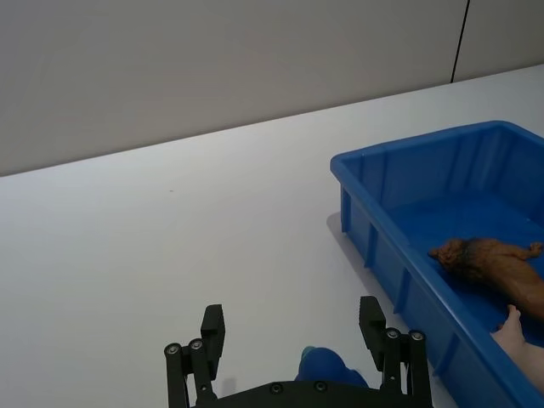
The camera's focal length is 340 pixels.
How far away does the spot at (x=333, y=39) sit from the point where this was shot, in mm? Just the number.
494
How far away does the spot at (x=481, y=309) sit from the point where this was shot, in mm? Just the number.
230
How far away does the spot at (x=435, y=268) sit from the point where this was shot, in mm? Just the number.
263
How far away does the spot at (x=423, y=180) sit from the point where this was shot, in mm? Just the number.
313
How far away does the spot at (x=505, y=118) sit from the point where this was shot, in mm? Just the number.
465
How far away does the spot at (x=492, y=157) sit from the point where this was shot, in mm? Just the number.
316
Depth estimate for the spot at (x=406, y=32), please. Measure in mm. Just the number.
518
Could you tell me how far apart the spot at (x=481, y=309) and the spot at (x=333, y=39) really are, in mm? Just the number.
413
